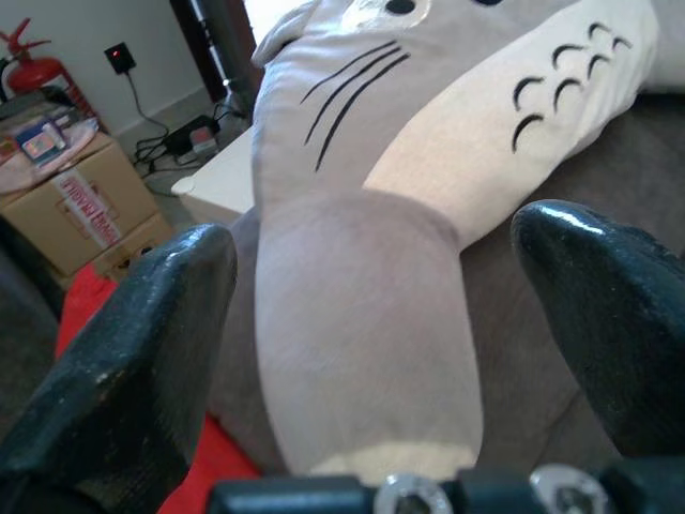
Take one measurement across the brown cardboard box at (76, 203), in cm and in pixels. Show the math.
Real size ≈ 17.4 cm
Edge pixels: (57, 175), (106, 248)
Size in pixels = √((106 − 57)² + (248 − 175)²) = 88 px
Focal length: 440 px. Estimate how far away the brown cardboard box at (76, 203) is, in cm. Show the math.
Depth = focal length × real size / size in pixels = 440 × 17.4 / 88 = 87.0 cm
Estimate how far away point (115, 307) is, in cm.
6.3
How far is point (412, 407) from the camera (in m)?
0.175
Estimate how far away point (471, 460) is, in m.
0.180
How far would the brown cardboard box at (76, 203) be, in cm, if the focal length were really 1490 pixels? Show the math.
Depth = focal length × real size / size in pixels = 1490 × 17.4 / 88 = 294.6 cm
